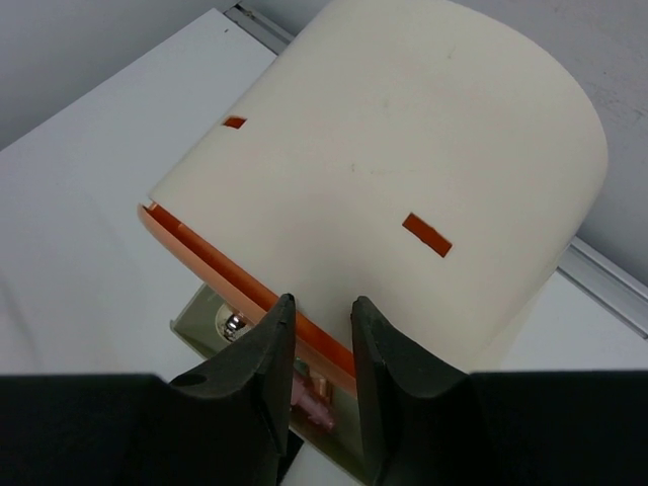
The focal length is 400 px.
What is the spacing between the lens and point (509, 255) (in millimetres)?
164

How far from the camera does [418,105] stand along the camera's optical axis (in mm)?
182

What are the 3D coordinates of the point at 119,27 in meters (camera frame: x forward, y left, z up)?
(0.645, 0.346, 0.361)

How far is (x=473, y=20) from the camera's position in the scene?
0.190 m

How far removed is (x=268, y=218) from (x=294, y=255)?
0.063ft

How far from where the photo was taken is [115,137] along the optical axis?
1.810 feet

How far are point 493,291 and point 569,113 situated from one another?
0.090 meters

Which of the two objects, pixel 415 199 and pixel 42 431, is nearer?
pixel 42 431

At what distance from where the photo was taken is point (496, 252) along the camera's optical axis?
0.534 ft

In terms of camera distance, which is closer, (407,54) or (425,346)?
(425,346)

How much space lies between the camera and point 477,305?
0.156 metres

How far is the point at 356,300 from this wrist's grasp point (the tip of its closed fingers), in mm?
14

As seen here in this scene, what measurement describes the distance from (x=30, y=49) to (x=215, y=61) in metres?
0.279

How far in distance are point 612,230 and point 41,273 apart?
0.637 metres

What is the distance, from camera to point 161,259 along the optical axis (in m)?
0.457

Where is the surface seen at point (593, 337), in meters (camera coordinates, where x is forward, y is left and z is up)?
(0.358, -0.238, -0.081)

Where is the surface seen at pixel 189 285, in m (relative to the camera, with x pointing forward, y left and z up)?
(0.438, 0.156, -0.041)

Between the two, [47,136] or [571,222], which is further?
[47,136]

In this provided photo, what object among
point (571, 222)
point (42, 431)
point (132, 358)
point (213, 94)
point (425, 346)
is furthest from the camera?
point (213, 94)

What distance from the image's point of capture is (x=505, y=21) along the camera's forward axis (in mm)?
337

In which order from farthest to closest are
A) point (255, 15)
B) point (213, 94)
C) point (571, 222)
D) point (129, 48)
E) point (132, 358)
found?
point (129, 48) → point (255, 15) → point (213, 94) → point (132, 358) → point (571, 222)

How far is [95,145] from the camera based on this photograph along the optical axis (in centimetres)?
55.1

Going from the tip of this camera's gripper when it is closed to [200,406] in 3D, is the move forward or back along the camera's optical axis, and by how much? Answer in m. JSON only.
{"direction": "back", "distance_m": 0.105}

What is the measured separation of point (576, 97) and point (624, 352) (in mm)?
278

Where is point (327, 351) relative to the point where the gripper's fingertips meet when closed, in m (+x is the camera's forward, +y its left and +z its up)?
(-0.005, -0.001, -0.016)

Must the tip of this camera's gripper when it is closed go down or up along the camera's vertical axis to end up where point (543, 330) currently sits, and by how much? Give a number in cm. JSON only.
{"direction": "down", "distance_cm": 5.5}

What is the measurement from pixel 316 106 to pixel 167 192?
76mm
